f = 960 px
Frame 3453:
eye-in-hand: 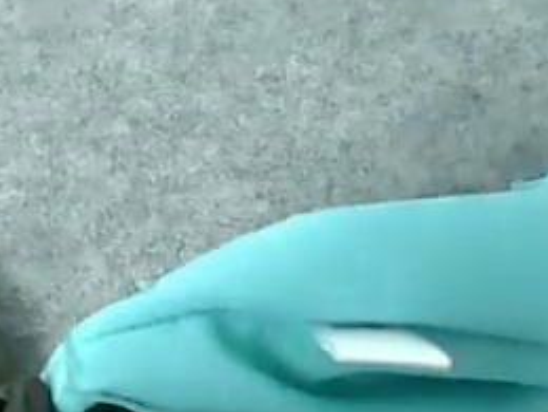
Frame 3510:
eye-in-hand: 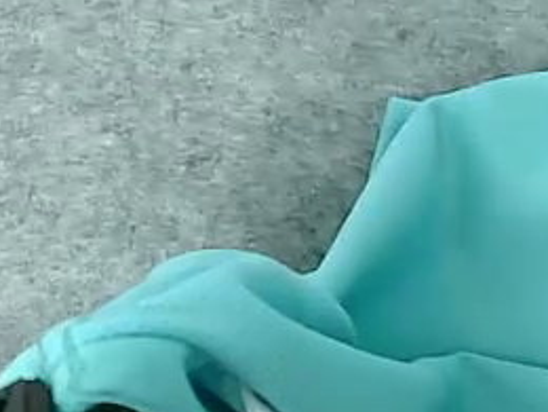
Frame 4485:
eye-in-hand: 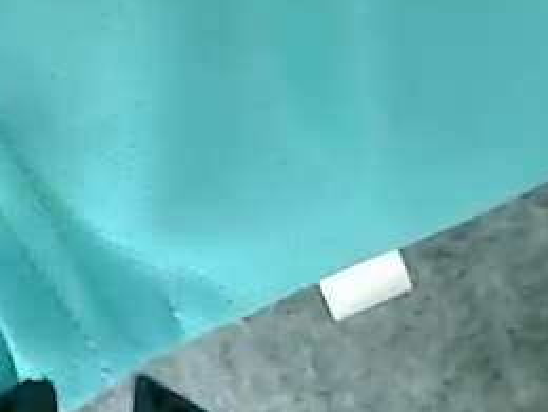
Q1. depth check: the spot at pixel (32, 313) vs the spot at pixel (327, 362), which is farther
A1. Between the spot at pixel (32, 313) and the spot at pixel (327, 362), the more distant from the lens is the spot at pixel (327, 362).

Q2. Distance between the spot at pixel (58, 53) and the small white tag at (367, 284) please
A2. The estimated distance from the small white tag at (367, 284) to the spot at pixel (58, 53) is 63 millimeters.

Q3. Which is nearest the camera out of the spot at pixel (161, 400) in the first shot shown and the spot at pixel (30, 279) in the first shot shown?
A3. Between the spot at pixel (161, 400) in the first shot shown and the spot at pixel (30, 279) in the first shot shown, the one that comes first in depth is the spot at pixel (161, 400) in the first shot shown.

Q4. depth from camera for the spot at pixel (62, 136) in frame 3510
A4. The estimated depth of the spot at pixel (62, 136) in frame 3510 from the camera is 267 millimeters.

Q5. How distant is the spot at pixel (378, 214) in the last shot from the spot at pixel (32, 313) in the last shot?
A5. The actual distance between the spot at pixel (32, 313) in the last shot and the spot at pixel (378, 214) in the last shot is close to 57 millimeters.

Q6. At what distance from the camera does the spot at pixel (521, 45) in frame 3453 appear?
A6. The distance between the lens and the spot at pixel (521, 45) in frame 3453 is 304 millimeters.

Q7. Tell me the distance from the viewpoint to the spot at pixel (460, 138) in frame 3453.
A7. The spot at pixel (460, 138) in frame 3453 has a depth from the camera of 297 millimeters.

